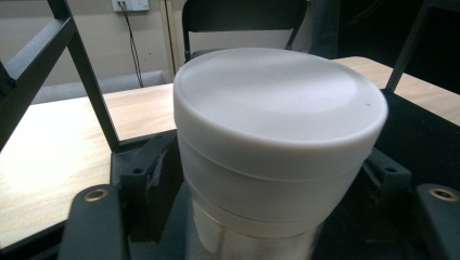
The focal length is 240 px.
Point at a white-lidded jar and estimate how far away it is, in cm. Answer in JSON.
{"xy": [277, 134], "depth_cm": 5.5}
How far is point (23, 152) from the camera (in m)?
0.302
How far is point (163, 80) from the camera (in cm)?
147.8
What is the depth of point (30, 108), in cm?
38.5
